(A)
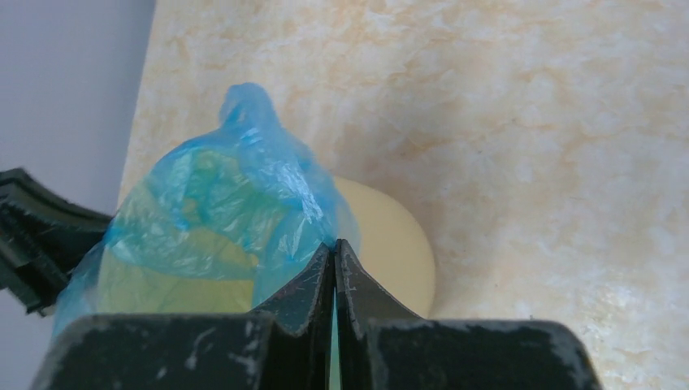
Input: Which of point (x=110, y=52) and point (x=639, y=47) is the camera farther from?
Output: Point (x=110, y=52)
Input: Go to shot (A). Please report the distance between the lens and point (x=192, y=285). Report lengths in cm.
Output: 29.0 centimeters
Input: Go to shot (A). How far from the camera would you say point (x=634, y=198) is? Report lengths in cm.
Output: 32.3 centimeters
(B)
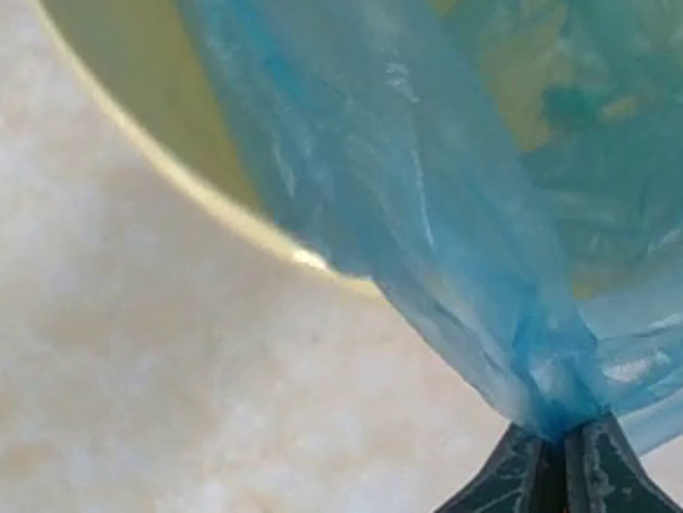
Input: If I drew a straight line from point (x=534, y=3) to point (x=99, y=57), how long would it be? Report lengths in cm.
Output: 11.7 centimeters
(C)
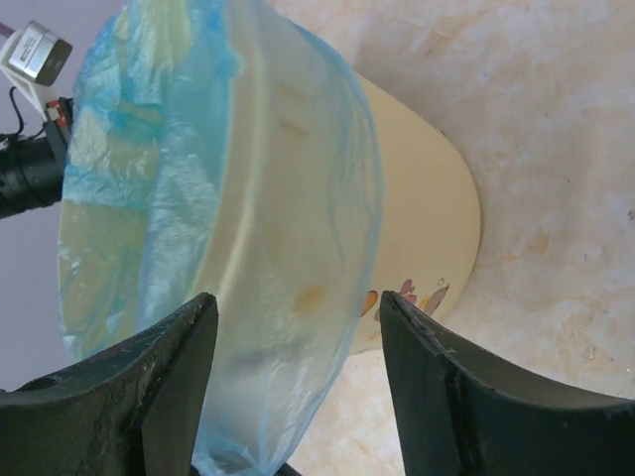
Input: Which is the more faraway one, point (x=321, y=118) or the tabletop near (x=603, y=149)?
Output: The tabletop near (x=603, y=149)
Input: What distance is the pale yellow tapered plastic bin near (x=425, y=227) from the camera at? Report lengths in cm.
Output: 26.7 centimeters
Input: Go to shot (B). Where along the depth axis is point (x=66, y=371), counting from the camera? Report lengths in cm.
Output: 44.5 centimeters
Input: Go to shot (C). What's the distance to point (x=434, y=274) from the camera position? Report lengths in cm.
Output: 28.5 centimeters
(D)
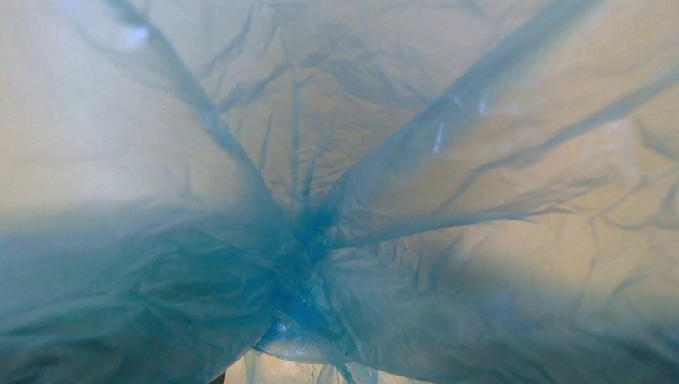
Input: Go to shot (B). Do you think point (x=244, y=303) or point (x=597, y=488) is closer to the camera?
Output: Point (x=597, y=488)
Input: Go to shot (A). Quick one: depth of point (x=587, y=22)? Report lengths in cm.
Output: 34.4 centimeters
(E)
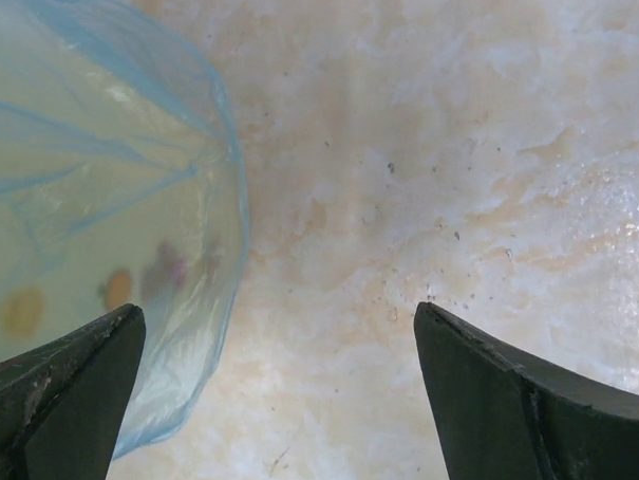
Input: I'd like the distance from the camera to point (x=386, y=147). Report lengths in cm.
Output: 28.4 centimeters
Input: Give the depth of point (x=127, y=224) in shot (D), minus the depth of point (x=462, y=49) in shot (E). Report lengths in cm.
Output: -10.8 centimeters
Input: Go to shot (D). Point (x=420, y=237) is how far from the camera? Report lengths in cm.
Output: 16.8 centimeters
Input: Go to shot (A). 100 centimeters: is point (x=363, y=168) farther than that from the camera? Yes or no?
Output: No
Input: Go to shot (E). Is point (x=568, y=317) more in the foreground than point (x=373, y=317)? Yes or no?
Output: Yes
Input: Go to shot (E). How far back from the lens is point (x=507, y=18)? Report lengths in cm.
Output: 25.3 centimeters
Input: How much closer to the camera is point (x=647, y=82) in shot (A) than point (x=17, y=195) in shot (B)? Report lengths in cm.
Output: 13.1 centimeters
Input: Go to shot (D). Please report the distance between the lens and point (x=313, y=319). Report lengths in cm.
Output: 15.0 centimeters
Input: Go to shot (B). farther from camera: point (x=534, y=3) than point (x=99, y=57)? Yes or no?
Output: Yes
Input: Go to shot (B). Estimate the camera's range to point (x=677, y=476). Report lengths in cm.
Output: 41.4 centimeters
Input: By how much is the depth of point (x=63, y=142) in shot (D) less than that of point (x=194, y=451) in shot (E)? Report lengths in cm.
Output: 22.2 centimeters
